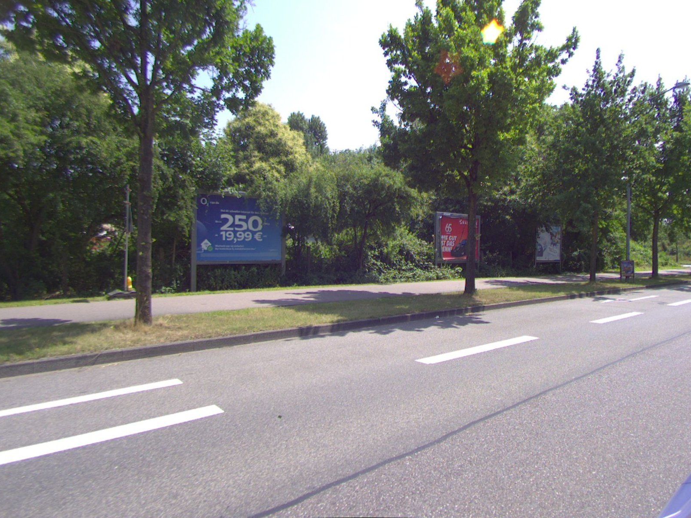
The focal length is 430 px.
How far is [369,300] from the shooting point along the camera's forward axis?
40.5ft

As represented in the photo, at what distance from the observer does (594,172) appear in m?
18.1

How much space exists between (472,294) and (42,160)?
13.2 meters

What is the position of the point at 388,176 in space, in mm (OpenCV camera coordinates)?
(2023, -3655, 19648)

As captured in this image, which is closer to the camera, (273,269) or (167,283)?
(167,283)

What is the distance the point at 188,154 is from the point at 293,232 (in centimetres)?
543

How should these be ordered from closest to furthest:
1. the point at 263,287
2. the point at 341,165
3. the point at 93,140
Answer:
the point at 93,140
the point at 263,287
the point at 341,165

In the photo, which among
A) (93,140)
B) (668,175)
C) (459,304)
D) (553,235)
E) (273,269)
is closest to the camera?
(459,304)

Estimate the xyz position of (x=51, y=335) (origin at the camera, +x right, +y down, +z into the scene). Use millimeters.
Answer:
(-4774, 1195, 7227)

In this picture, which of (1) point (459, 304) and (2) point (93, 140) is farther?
(2) point (93, 140)

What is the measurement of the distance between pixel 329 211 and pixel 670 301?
12.7 meters

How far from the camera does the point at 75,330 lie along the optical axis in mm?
7691

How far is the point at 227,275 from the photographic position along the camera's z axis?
17.2m

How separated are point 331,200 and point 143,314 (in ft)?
34.1

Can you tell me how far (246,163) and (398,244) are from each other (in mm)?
9077

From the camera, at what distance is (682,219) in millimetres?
27563

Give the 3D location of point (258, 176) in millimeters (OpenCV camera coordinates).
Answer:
(-3596, -3286, 17927)

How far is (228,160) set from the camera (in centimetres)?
1718

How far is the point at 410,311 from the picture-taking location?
33.5ft

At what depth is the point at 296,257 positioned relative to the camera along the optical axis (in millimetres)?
19383

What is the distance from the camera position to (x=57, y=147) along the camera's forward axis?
13295 mm

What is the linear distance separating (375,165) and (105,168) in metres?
10.1

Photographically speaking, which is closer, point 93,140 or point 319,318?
point 319,318
